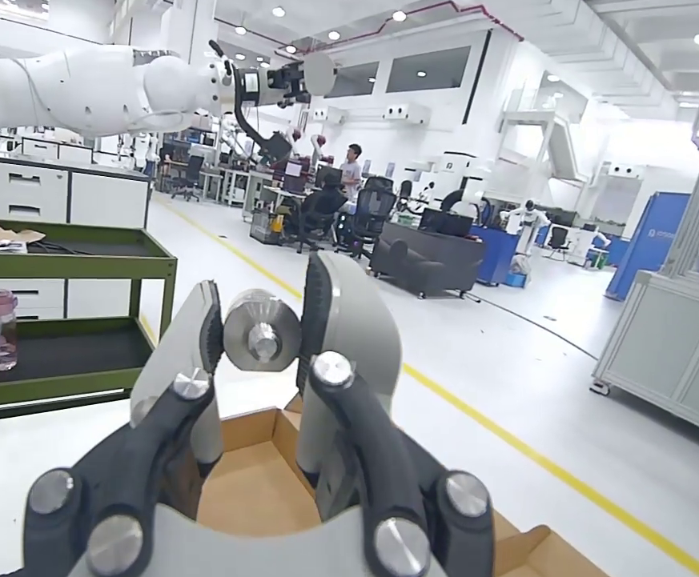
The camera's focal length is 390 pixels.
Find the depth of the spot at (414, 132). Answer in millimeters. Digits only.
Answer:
6494
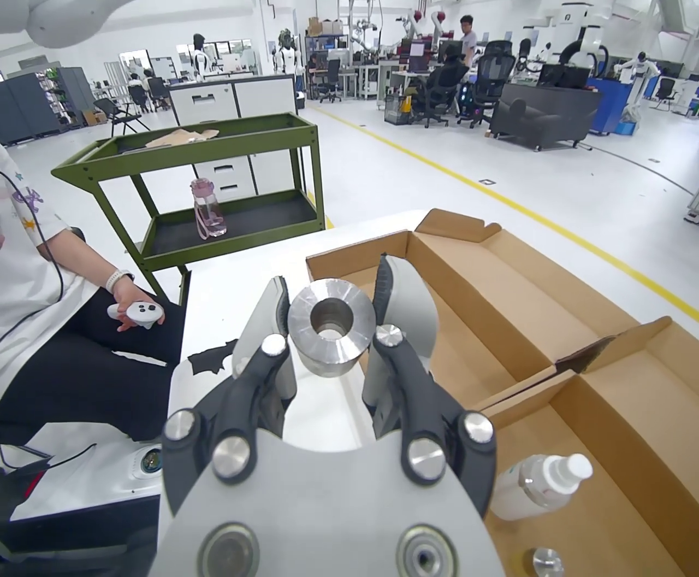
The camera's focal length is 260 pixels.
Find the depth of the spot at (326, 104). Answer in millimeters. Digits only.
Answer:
5407
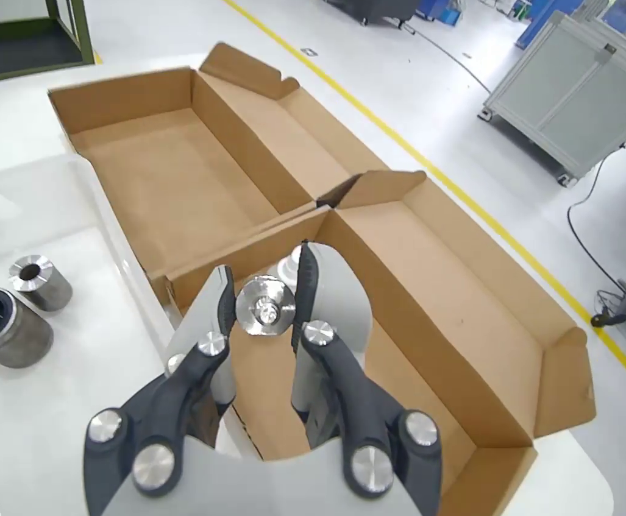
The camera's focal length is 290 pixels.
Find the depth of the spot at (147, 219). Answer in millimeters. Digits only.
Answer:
346
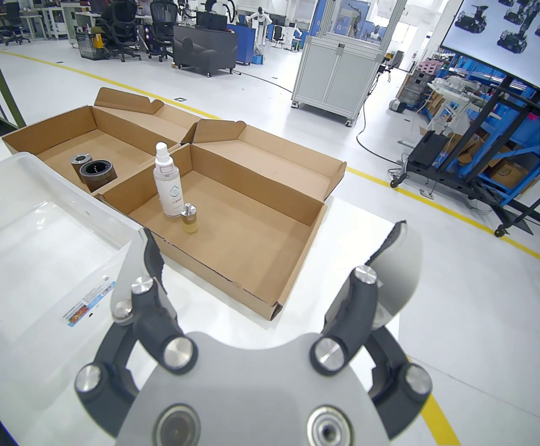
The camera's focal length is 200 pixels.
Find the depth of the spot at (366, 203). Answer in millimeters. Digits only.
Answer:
1477
